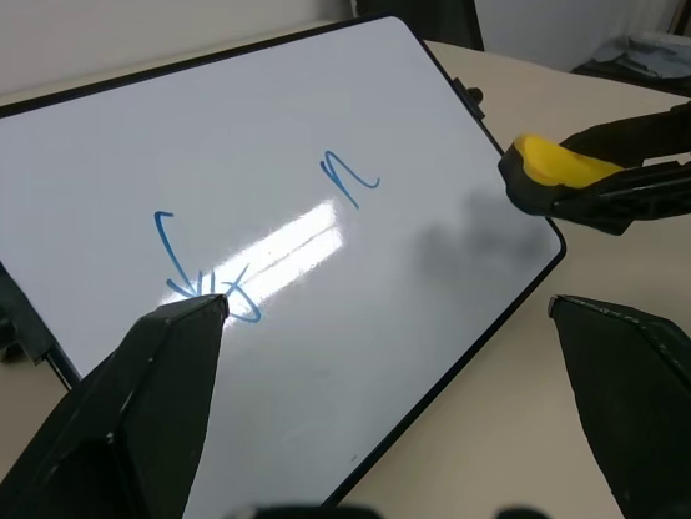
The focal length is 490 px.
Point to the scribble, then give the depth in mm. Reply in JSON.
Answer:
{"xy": [181, 271], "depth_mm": 194}

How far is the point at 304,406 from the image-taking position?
0.20 meters

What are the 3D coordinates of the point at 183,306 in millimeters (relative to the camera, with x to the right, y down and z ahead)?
(-30, 9, 91)

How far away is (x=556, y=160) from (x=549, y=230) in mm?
107

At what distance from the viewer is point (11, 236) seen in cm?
16.8

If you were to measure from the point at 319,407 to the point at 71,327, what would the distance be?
0.318ft

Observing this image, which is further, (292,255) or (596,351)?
(292,255)

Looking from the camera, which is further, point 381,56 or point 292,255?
point 381,56

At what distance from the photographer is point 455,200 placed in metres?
0.29

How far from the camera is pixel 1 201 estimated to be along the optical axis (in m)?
0.17

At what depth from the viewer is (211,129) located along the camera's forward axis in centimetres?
22.6

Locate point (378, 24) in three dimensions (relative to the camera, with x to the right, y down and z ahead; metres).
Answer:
(0.021, -0.152, 0.319)

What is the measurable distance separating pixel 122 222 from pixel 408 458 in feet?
0.50

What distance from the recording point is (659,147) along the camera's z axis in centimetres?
22.9

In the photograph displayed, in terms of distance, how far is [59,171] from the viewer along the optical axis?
0.604 feet

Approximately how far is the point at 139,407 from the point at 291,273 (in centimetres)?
15.5

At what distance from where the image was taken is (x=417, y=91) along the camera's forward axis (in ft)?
1.03
